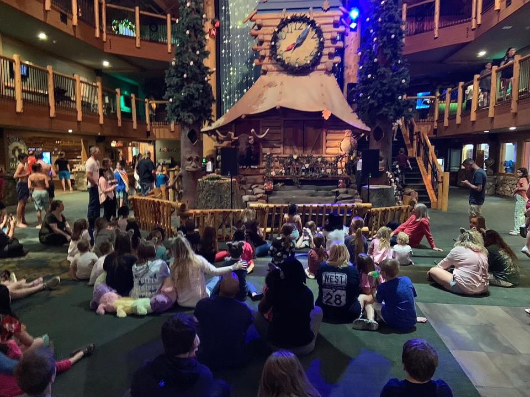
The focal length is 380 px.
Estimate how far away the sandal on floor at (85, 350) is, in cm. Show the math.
Endpoints: (70, 355), (95, 344)
Physical size ≈ 27.4 cm
Size in the image = sqrt((95 - 70)^2 + (355 - 344)^2) = 27 px
Distance from the camera = focal length * physical size / size in the image = 380 * 27.4 / 27 = 385.6 cm
